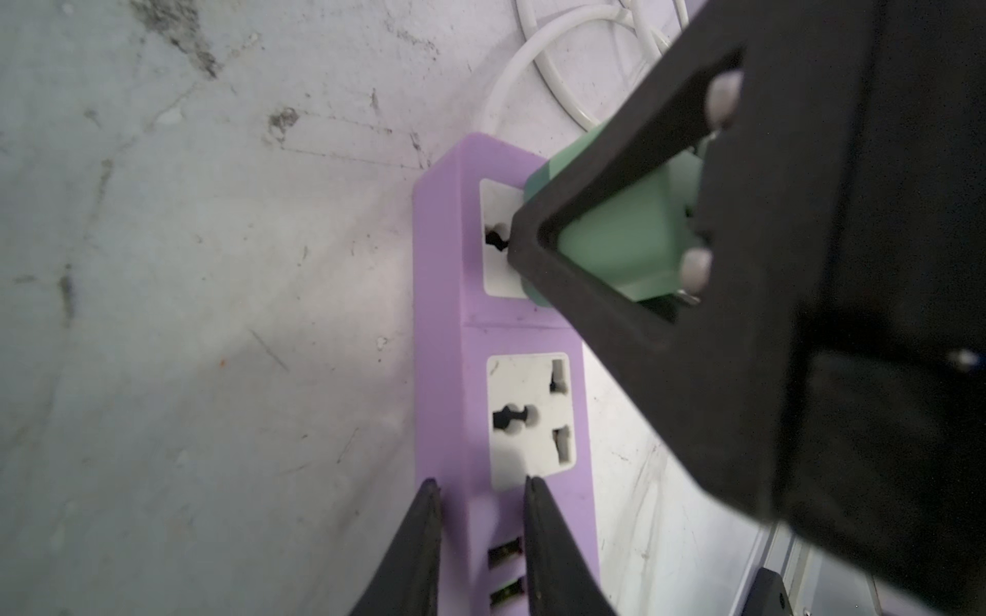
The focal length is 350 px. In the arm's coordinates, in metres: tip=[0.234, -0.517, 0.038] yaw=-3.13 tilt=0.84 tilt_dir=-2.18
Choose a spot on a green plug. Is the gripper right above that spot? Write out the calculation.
Green plug: pixel (620, 234)
Spot straight below the gripper: (483, 503)
Gap right in the image ≈ 0.011 m
Gap up in the image ≈ 0.062 m
Image right, in the arm's axes = (cos(yaw), sin(yaw)) = (cos(-3.13), sin(-3.13)) = (-1.000, -0.012)
Image up, in the arm's axes = (-sin(yaw), cos(yaw)) = (0.012, -1.000)
Move = gap right × image right + gap up × image up = 0.011 × (-1.000, -0.012) + 0.062 × (0.012, -1.000) = (-0.010, -0.062) m
New position = tip + move = (0.234, -0.517) + (-0.010, -0.062) = (0.224, -0.579) m
Length of the move = √((-0.010)² + (-0.062)²) = 0.063 m
Lined up (within 0.02 m)? 0.063 ≥ 0.02, so no
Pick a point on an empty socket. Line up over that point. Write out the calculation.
Empty socket: pixel (530, 422)
Spot straight below the gripper: (483, 503)
Gap right in the image ≈ 0.015 m
Gap up in the image ≈ 0.020 m
Image right, in the arm's axes = (cos(yaw), sin(yaw)) = (cos(-3.13), sin(-3.13)) = (-1.000, -0.012)
Image up, in the arm's axes = (-sin(yaw), cos(yaw)) = (0.012, -1.000)
Move = gap right × image right + gap up × image up = 0.015 × (-1.000, -0.012) + 0.020 × (0.012, -1.000) = (-0.015, -0.020) m
New position = tip + move = (0.234, -0.517) + (-0.015, -0.020) = (0.219, -0.537) m
Length of the move = √((-0.015)² + (-0.020)²) = 0.025 m
Already lined up (within 0.02 m)? 0.025 ≥ 0.02, so no
